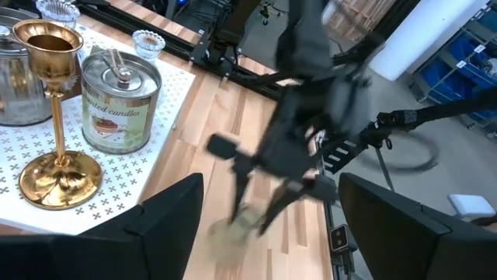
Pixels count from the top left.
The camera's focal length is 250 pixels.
Question: How far would the fingers have to move in a straight line to touch the tall gold candle stick holder seen at [60, 177]?
Answer: 23.8cm.

